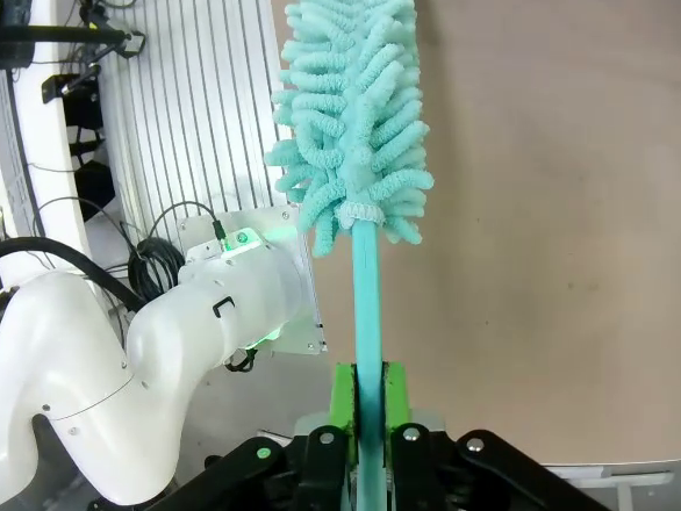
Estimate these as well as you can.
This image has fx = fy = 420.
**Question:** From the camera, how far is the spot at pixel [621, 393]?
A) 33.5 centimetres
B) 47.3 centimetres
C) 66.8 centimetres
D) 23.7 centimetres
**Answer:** A) 33.5 centimetres

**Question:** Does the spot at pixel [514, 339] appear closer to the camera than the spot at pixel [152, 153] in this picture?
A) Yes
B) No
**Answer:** A) Yes

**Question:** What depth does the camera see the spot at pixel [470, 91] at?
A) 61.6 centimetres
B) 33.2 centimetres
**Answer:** B) 33.2 centimetres

